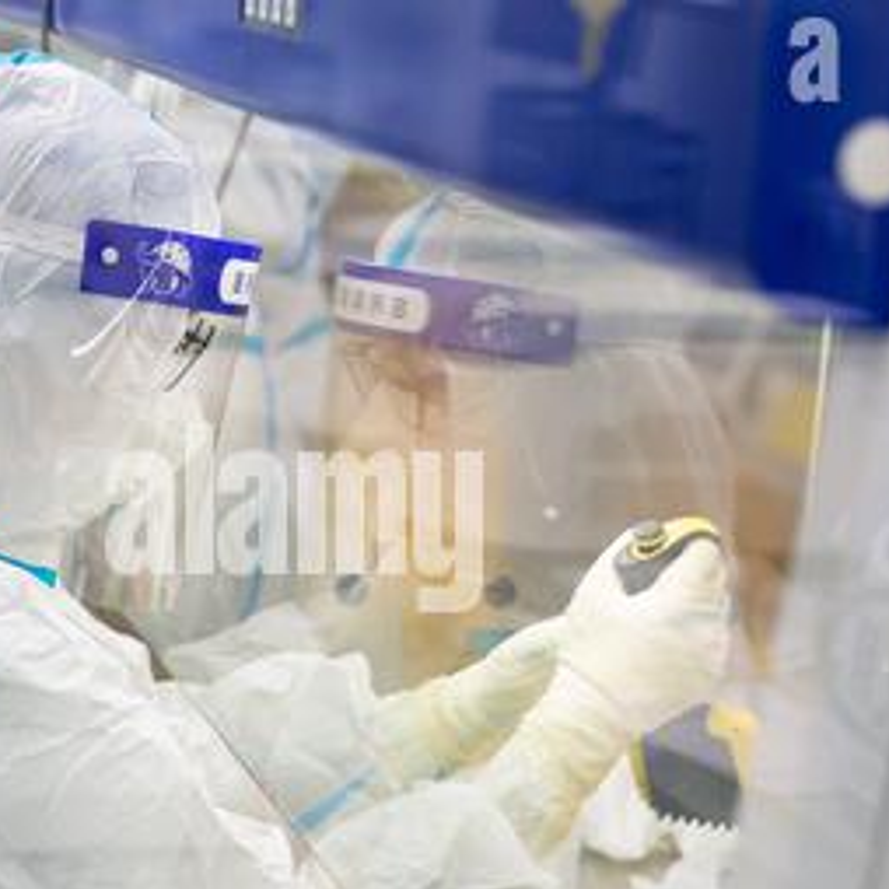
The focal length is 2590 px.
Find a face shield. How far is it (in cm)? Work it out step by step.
Pixel: (92, 390)
Edges: (75, 589), (141, 176)
Apparent span = √((141 - 75)² + (589 - 176)²) = 418 px
Real span ≈ 26.6 cm
Distance from the camera = focal length · real span / apparent span = 2590 · 26.6 / 418 = 164.8 cm
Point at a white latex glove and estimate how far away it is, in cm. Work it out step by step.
Pixel: (614, 684)
Edges: (512, 820), (715, 544)
Apparent span = √((715 - 512)² + (820 - 544)²) = 343 px
Real span ≈ 20.2 cm
Distance from the camera = focal length · real span / apparent span = 2590 · 20.2 / 343 = 152.5 cm
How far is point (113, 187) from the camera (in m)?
1.599
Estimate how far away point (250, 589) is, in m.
1.776
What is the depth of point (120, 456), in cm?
170.5
